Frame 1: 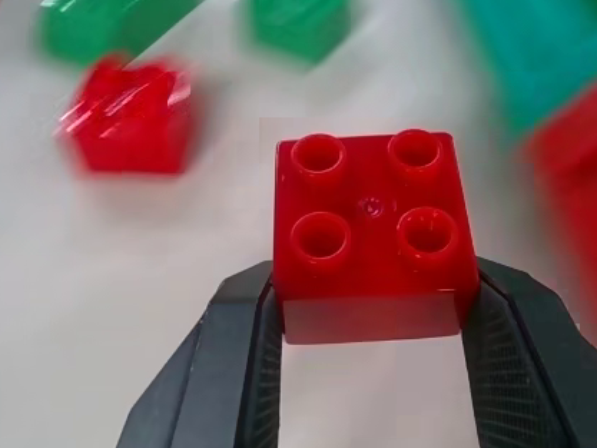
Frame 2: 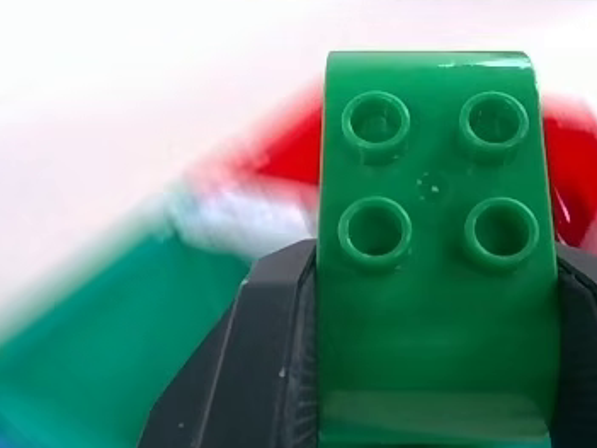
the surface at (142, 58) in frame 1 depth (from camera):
9 inches.
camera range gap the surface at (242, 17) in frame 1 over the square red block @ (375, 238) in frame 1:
6 inches.
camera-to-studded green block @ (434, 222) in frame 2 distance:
4 inches.
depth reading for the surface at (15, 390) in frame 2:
8 inches.
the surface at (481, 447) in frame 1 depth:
3 inches.
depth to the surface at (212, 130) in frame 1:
8 inches.
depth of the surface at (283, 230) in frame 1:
4 inches.
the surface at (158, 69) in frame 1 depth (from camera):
7 inches.
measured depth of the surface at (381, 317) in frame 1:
4 inches.
